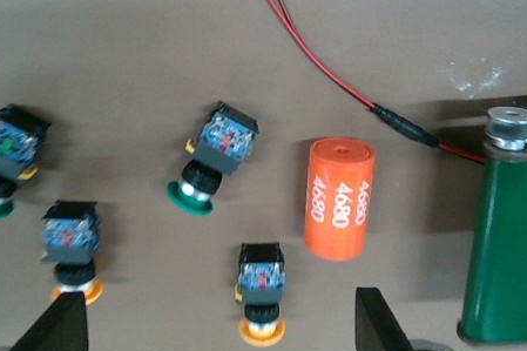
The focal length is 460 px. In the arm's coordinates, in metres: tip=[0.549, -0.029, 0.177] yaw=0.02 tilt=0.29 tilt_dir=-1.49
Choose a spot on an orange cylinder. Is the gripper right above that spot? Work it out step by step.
Orange cylinder: pixel (340, 162)
Where the gripper would land: (232, 132)
Error right in the image ≈ 0.074 m
Error up in the image ≈ -0.018 m
Image right, in the arm's axes = (cos(yaw), sin(yaw)) = (cos(0.02), sin(0.02)) = (1.000, 0.020)
Image up, in the arm's axes = (-sin(yaw), cos(yaw)) = (-0.020, 1.000)
Move = error right × image right + error up × image up = 0.074 × (1.000, 0.020) + (-0.018) × (-0.020, 1.000) = (0.074, -0.017) m
New position = tip + move = (0.549, -0.029) + (0.074, -0.017) = (0.623, -0.046) m
Length of the move = √(0.074² + (-0.017)²) = 0.076 m
Lined up (within 0.02 m)? 0.076 ≥ 0.02, so no
